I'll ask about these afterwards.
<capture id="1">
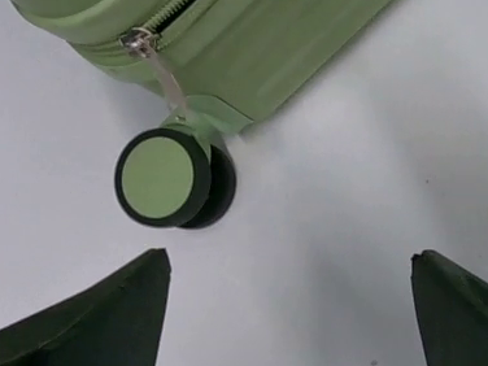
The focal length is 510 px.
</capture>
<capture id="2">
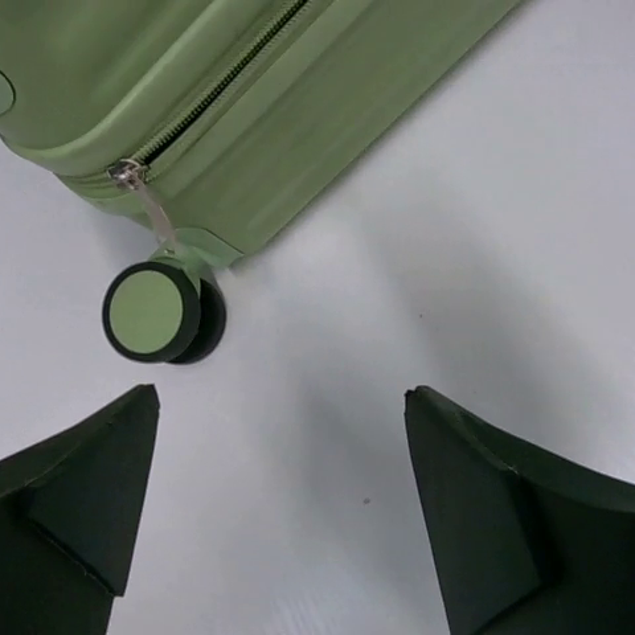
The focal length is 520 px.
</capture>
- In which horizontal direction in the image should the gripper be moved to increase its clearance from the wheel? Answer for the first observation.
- right
